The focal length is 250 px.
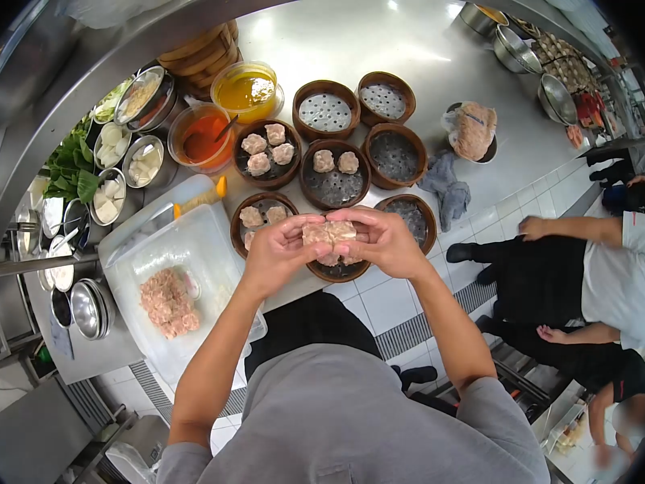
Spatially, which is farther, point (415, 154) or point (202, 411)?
point (415, 154)

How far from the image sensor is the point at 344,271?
511 millimetres

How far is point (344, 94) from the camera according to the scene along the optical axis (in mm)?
484

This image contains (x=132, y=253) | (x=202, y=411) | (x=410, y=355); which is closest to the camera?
(x=202, y=411)

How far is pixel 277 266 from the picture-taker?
0.31 m

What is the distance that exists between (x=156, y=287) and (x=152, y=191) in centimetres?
24.5

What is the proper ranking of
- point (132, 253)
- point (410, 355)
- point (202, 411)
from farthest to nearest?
point (410, 355) → point (132, 253) → point (202, 411)

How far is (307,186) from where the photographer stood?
0.49 m

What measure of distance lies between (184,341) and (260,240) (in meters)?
0.35

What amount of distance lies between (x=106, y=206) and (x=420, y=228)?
0.73 meters

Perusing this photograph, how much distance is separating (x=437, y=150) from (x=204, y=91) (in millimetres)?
620

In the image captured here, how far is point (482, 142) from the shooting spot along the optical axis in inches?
18.47

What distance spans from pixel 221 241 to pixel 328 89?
0.42 metres

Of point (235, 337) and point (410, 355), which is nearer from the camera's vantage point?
point (235, 337)

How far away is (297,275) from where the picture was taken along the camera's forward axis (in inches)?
21.62

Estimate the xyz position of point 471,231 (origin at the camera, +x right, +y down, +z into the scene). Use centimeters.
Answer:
(99.3, -8.3, 144.0)

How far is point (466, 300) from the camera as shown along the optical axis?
1450 mm

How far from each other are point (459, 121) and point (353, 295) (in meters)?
1.09

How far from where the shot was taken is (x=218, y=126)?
0.48m

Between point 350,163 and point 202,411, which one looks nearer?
point 202,411

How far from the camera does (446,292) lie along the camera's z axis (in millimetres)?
324

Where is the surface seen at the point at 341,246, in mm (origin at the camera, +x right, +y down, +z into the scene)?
(24, 6, 326)

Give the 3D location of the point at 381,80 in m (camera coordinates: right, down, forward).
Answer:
(0.148, -0.401, 0.509)
